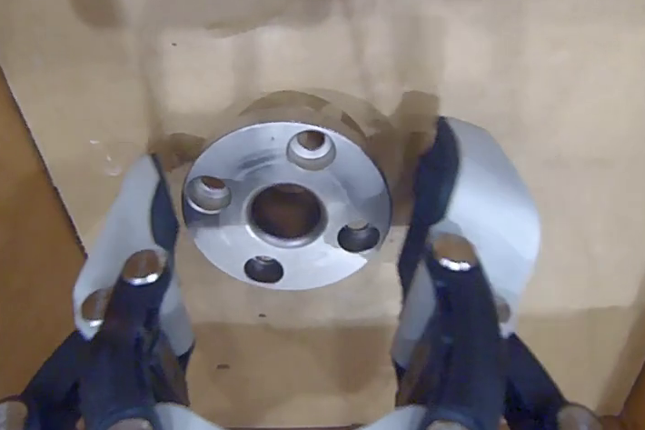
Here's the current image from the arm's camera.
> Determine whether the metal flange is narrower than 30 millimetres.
no
